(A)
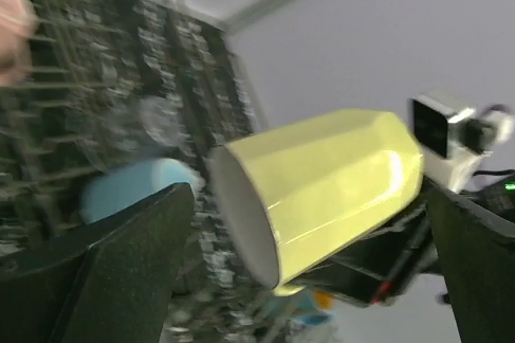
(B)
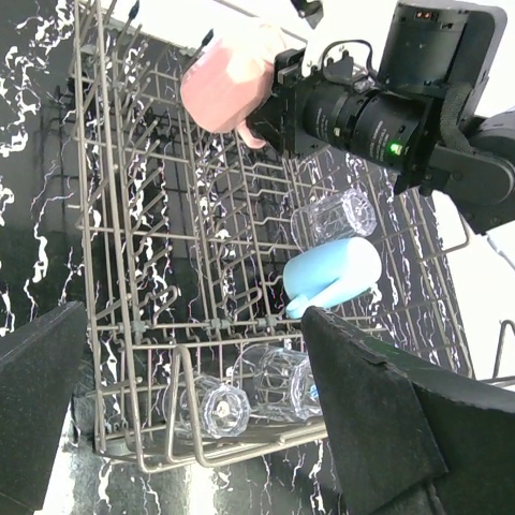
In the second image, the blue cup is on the right.
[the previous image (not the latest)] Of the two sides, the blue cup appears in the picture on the left.
